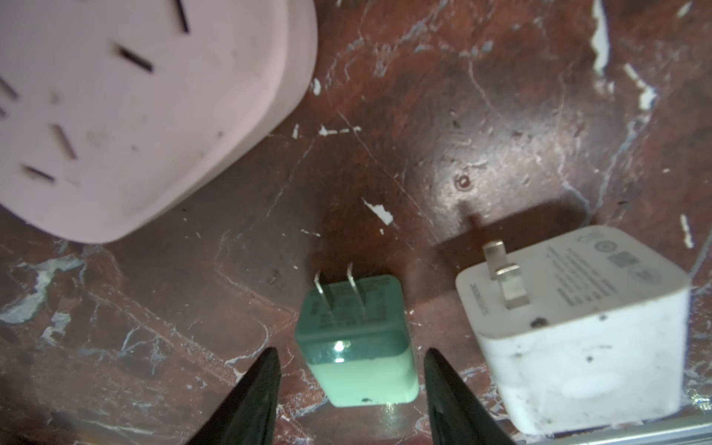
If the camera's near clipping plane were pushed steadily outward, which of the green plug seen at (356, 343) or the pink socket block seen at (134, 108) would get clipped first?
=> the pink socket block
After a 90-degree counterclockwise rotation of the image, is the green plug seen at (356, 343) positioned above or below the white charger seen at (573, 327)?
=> below
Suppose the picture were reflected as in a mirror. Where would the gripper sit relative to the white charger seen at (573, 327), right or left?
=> right
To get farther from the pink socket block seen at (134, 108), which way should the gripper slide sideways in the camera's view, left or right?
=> right
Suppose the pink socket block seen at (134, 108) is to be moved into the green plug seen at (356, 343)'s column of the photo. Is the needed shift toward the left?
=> no
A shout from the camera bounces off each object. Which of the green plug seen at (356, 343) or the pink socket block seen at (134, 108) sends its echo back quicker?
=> the pink socket block
